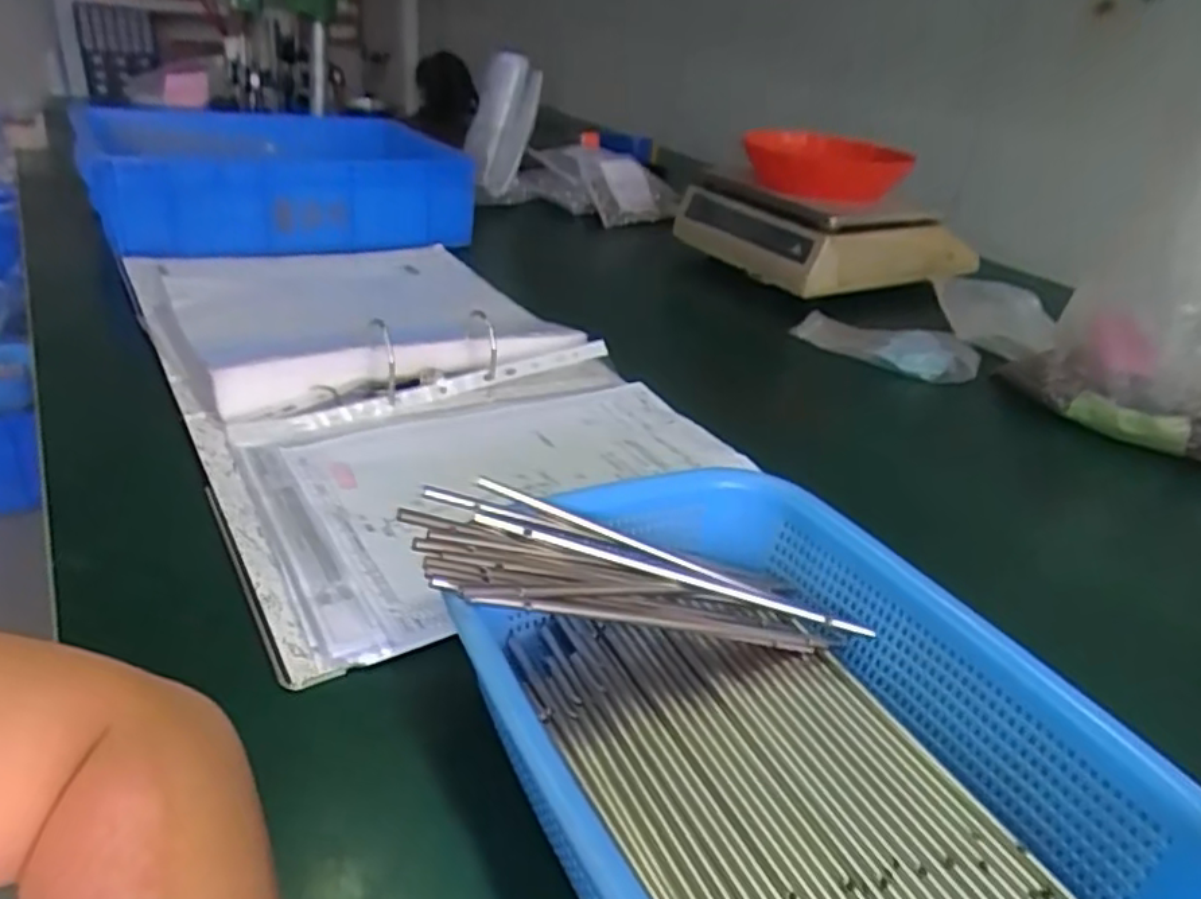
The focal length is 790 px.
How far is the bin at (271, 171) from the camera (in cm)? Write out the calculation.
Endpoints: (82, 181), (473, 181)
Actual size ≈ 45.2 cm
Size in the image = 473 − 82 = 391 px
Distance = focal length × actual size / size in the image = 790 × 45.2 / 391 = 91.3 cm
